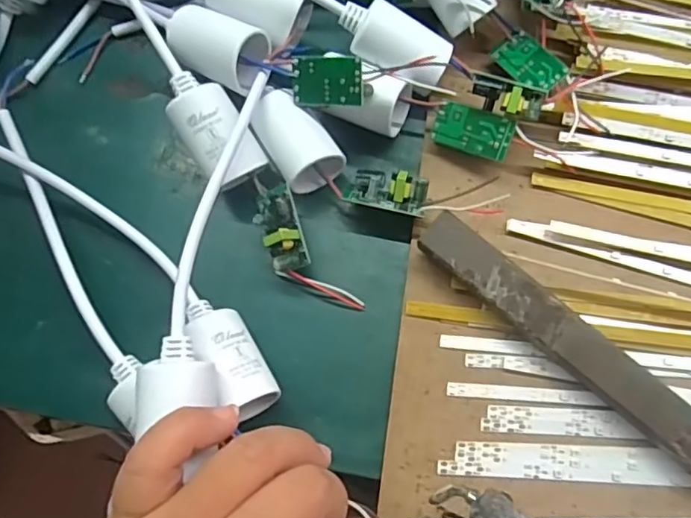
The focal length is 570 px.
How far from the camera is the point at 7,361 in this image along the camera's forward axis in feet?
0.924

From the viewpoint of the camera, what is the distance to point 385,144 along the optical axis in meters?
0.288

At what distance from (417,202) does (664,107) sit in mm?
130

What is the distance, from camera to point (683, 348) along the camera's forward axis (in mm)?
239

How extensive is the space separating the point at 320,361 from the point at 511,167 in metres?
0.131

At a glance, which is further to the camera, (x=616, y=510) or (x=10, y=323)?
(x=10, y=323)

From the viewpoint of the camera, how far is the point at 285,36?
27.6 centimetres

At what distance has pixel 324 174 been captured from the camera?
0.277 metres

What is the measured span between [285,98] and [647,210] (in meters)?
0.181

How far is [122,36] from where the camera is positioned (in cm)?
31.5

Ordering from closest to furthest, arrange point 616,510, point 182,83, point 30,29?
point 616,510
point 182,83
point 30,29

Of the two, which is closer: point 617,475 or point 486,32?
point 617,475

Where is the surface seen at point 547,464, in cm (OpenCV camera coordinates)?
(8.8, 8.9, 23.6)

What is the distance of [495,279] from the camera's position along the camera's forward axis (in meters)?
0.241

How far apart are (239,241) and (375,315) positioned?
0.076 meters

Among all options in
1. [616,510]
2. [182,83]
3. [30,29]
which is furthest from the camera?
[30,29]

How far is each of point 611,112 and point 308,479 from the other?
212 mm

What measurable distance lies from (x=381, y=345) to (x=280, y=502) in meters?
0.091

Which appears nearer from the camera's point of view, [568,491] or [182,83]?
[568,491]

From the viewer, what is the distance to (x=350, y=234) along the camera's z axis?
27.7cm

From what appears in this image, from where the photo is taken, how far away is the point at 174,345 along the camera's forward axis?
0.737 feet

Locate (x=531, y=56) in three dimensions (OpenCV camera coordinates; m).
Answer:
(0.092, -0.100, 0.274)

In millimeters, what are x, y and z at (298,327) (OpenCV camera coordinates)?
(-21, 32, 270)
